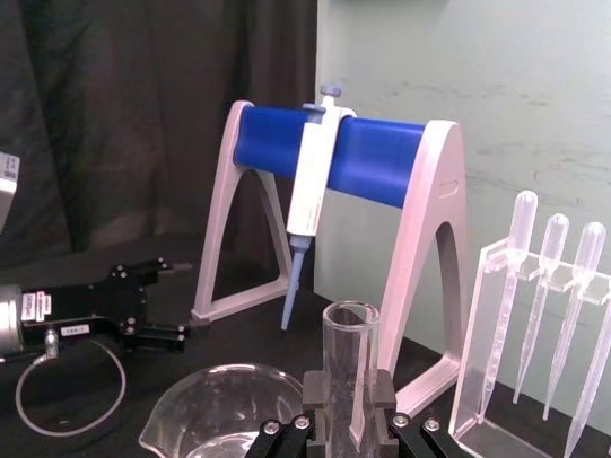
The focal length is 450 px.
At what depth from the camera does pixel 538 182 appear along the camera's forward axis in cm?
68.2

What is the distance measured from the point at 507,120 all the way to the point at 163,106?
23.21 inches

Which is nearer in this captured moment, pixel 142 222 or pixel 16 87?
pixel 16 87

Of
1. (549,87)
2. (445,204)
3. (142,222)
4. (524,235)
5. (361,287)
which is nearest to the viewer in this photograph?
(524,235)

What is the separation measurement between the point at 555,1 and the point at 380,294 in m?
0.615

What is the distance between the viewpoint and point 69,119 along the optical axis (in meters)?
0.724

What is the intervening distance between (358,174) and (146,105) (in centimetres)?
54.3

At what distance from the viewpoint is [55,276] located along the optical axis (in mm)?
699

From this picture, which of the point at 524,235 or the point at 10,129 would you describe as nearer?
the point at 524,235

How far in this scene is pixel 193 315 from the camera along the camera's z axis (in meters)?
0.588

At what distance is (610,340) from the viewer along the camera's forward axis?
0.966 feet

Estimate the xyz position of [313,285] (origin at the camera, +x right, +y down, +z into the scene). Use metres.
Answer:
(0.019, 0.135, 1.047)

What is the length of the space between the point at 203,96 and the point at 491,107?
50.7 cm

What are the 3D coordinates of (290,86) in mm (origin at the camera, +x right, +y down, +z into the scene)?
(-29, -281, 883)

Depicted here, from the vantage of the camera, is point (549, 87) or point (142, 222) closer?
point (549, 87)

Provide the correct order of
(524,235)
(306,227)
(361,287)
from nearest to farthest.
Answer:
1. (524,235)
2. (306,227)
3. (361,287)

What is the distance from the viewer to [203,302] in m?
0.578

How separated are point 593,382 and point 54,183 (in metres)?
0.773

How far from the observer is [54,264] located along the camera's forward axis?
737 mm

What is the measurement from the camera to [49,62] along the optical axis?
68.2 centimetres

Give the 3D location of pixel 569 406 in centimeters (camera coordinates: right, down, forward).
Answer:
(43.7, 29.4, 71.2)

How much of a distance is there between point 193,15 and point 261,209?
1.306ft

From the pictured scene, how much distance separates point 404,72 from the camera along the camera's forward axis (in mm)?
805
